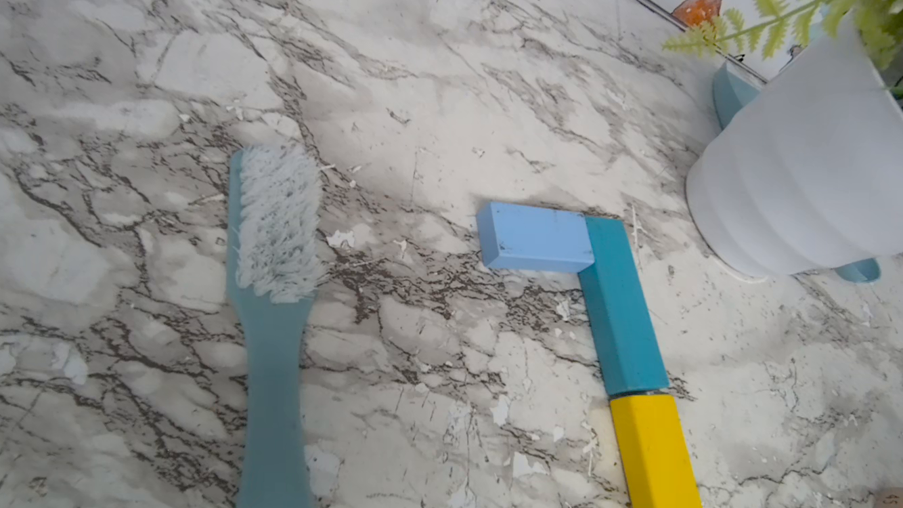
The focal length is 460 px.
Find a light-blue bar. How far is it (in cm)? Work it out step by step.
Position in the image: (533, 236)
Endpoints: (534, 270), (538, 207)
Span in pixels = sqrt((538 - 534)^2 + (270 - 207)^2) = 63 px
Actual span: about 3.1 cm
Distance = focal length * actual span / span in pixels = 460 * 3.1 / 63 = 22.6 cm
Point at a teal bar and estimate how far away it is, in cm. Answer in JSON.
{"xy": [621, 309], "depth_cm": 23.7}
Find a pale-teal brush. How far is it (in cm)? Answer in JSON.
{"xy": [272, 371], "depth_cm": 17.1}
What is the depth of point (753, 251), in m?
0.288
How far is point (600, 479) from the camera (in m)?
0.215
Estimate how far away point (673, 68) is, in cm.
38.0
